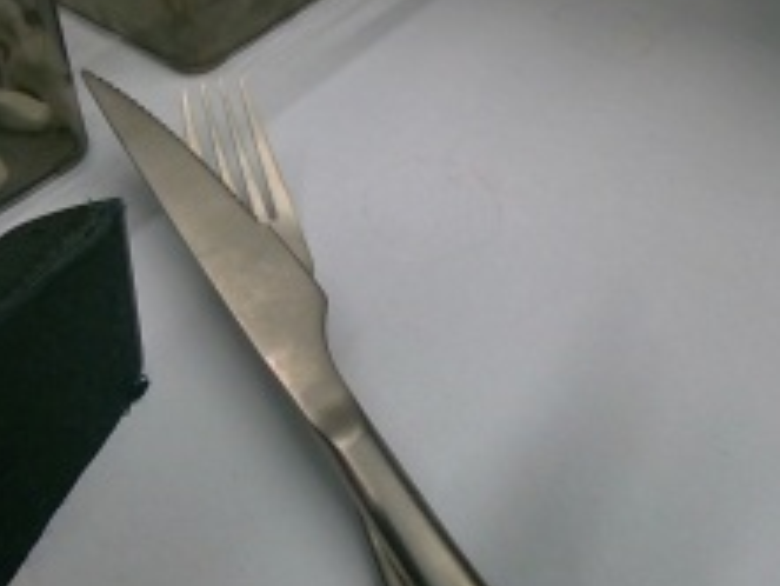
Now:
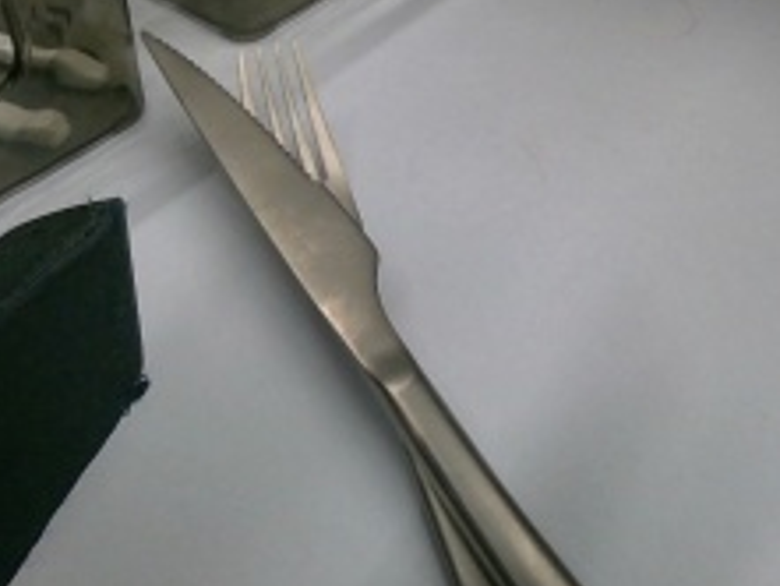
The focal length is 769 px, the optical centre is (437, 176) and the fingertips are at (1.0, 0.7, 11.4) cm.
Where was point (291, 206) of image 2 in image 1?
[236, 251]
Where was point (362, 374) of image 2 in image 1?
[311, 429]
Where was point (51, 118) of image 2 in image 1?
out of view
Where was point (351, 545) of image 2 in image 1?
out of view
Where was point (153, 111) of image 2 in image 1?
[97, 150]
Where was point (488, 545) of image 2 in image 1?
out of view
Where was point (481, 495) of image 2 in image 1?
[435, 559]
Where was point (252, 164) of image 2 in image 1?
[197, 207]
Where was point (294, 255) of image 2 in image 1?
[239, 304]
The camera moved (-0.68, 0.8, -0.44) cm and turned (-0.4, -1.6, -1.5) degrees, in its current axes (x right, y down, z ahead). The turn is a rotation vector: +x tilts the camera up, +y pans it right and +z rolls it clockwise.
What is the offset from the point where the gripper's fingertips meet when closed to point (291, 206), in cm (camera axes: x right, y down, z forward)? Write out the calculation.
Match in image 1: (236, 251)
Lens distortion: small
Without the rotation = (236, 251) rotated by (0.4, 1.6, 1.5) degrees = (257, 240)
Parallax in x = 257 − 291 = -34 px
Pixels from centre = 257 − 437 = -180 px
Depth = (focal length × move right − pixels from centre × move ahead) / parallax = (769 × (-0.68) − (-180) × (-0.44)) / (-34) = (-522.92 − 79.2) / (-34) = -602.12 / (-34) = 17.7 cm
Right of the camera = (x − centre x) × depth / focal length = (291 − 437) × 17.7 / 769 = -3.4 cm
Down from the camera = (y − centre y) × depth / focal length = (206 − 176) × 17.7 / 769 = 0.7 cm
Offset = (right, down, depth) − fingertips = (-3.4, 0.7, 17.7) − (1.0, 0.7, 11.4) = (-4.4, 0.0, 6.3) cm
Would closing now pinch that exact spot? no
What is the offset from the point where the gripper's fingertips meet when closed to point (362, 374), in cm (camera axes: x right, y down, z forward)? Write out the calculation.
Match in image 1: (311, 429)
Lens distortion: small
Without the rotation = (311, 429) rotated by (0.4, 1.6, 1.5) degrees = (327, 419)
Parallax in y = 419 − 374 = 45 px
Pixels from centre = 419 − 176 = 243 px
Depth = (focal length × move down − pixels from centre × move ahead) / parallax = (769 × 0.8 − 243 × (-0.44)) / 45 = (615.2 − (-106.92)) / 45 = 722.12 / 45 = 16.0 cm
Right of the camera = (x − centre x) × depth / focal length = (362 − 437) × 16.0 / 769 = -1.6 cm
Down from the camera = (y − centre y) × depth / focal length = (374 − 176) × 16.0 / 769 = 4.1 cm
Offset = (right, down, depth) − fingertips = (-1.6, 4.1, 16.0) − (1.0, 0.7, 11.4) = (-2.6, 3.4, 4.6) cm
Would closing now pinch that exact spot? no
